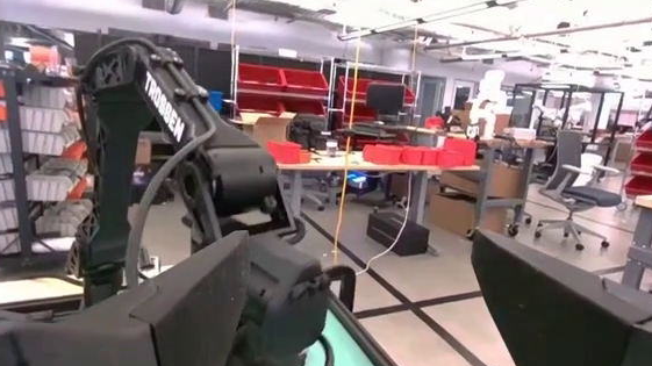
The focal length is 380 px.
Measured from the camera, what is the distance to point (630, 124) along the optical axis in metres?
4.503

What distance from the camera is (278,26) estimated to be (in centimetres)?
498.9

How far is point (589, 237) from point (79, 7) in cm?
624.0

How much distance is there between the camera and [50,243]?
237.3 centimetres

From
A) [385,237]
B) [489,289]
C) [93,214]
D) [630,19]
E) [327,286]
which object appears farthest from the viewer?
[630,19]

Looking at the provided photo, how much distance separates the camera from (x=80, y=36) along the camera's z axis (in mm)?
4317

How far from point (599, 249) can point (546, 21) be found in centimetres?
313.1

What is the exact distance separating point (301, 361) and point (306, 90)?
4138 mm

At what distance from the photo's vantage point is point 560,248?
3.405 meters

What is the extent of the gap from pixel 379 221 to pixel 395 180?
3.649ft

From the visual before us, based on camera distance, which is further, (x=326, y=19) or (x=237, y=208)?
(x=326, y=19)

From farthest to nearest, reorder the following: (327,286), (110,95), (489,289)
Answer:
(110,95) → (327,286) → (489,289)

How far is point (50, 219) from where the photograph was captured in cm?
244.4

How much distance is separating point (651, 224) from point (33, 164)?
11.953ft

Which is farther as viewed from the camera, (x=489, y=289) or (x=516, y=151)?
(x=516, y=151)

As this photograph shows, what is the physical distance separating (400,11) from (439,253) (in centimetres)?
350.9

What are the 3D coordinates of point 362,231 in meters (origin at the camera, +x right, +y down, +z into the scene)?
(0.334, 0.451, 3.472)

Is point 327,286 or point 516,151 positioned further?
point 516,151

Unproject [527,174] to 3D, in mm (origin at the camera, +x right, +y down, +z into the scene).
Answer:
(1851, -75, 3431)

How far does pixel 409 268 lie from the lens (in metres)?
2.786

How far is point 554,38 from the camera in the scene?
4876 mm

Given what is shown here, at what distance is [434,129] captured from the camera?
366.7cm

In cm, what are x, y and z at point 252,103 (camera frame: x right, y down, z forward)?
(-81.1, -87.7, 414.5)
